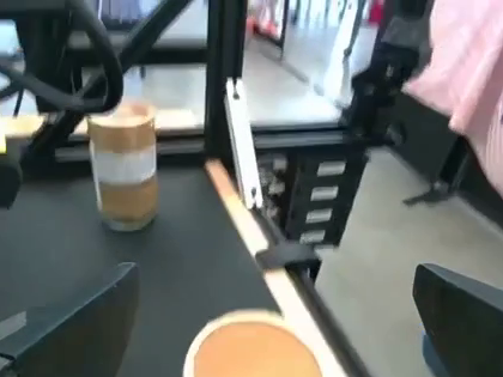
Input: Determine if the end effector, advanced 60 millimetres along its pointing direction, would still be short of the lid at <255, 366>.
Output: no
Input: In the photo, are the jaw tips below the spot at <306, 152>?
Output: yes
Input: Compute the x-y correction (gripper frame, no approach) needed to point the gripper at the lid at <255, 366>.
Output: left: 4 millimetres, then down: 50 millimetres
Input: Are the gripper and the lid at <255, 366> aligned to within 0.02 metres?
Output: no
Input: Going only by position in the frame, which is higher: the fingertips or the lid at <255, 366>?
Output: the fingertips
